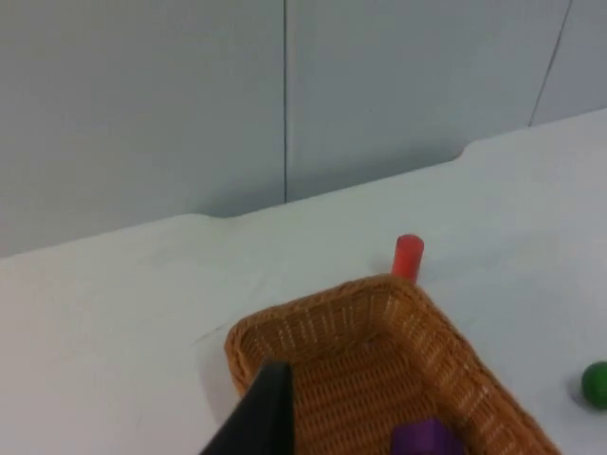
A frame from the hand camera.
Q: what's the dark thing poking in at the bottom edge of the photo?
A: it looks like part of the gripper holding the camera.
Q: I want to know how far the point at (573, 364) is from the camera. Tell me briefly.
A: Roughly 58.7 cm from the viewpoint.
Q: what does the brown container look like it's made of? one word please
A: wicker
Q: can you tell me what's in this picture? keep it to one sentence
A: a brown basket with a purple object in it sits on a white table, with a red cylinder and a green round object nearby and grey panels behind.
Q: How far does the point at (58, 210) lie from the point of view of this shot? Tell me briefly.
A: That's 69.0 cm.
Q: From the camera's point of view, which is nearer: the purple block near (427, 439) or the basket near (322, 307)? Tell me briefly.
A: Going with the purple block.
